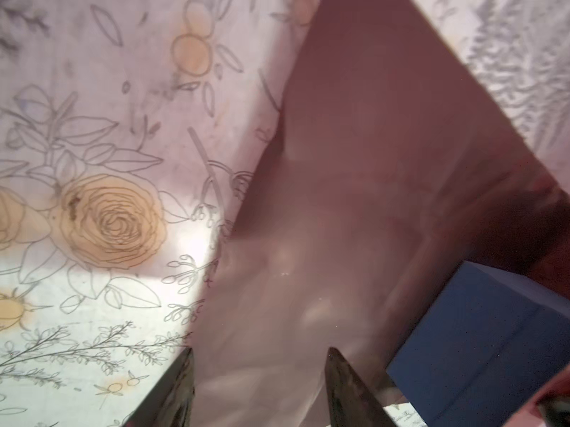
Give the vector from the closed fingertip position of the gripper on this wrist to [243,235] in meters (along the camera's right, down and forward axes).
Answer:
(-0.010, -0.045, 0.024)

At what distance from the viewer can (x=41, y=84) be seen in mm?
66

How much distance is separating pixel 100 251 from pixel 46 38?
0.219ft

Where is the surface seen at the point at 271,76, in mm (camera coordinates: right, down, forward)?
(-6, -49, 93)

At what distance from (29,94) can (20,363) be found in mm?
108

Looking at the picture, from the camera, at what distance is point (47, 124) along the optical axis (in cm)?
6.9

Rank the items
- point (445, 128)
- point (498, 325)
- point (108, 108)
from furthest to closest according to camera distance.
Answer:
1. point (498, 325)
2. point (445, 128)
3. point (108, 108)

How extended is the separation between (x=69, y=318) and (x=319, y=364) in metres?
0.17

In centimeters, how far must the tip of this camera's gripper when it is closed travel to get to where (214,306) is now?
4.4

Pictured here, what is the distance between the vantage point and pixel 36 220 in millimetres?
77

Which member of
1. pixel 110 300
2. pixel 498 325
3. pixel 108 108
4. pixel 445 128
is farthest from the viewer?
pixel 498 325

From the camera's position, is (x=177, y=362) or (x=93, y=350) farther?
(x=93, y=350)

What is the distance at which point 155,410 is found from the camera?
59mm

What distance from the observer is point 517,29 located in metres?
0.14

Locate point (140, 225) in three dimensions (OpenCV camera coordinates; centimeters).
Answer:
(-6.0, 0.5, 9.2)

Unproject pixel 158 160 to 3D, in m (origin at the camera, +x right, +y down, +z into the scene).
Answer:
(-0.048, -0.019, 0.087)

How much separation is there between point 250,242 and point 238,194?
0.082 feet

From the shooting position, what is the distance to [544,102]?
6.66 inches

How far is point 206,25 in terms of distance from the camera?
3.10 inches

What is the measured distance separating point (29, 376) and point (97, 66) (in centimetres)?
13.1

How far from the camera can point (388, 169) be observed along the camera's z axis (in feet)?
0.42

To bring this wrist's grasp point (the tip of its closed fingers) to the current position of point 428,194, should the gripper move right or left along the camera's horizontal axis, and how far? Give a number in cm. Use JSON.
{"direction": "right", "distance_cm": 9.4}

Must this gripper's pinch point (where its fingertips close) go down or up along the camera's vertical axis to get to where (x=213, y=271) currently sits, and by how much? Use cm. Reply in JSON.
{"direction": "up", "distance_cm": 2.8}

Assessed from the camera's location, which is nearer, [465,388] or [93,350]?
[93,350]

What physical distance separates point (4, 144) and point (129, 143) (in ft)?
0.11

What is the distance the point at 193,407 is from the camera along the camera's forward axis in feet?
0.49

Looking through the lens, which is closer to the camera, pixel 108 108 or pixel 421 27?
pixel 108 108
